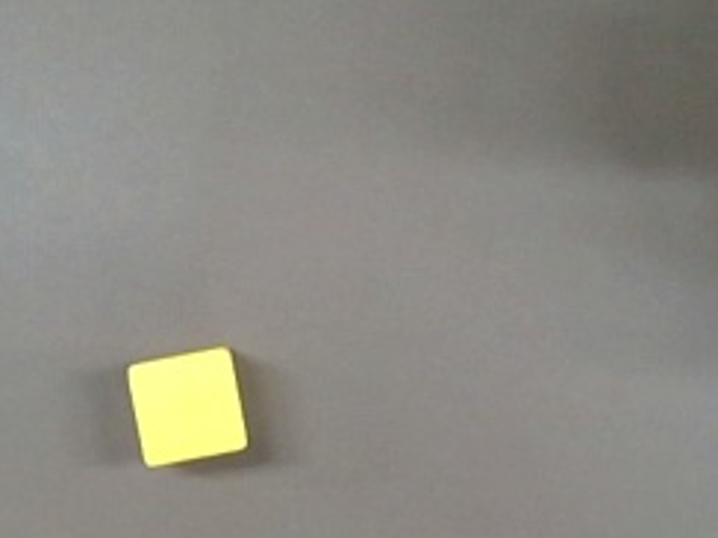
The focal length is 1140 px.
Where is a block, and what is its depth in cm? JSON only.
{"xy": [189, 410], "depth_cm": 54.6}
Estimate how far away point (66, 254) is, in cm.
58.5
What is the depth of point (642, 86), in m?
0.580
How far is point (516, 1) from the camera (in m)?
0.576
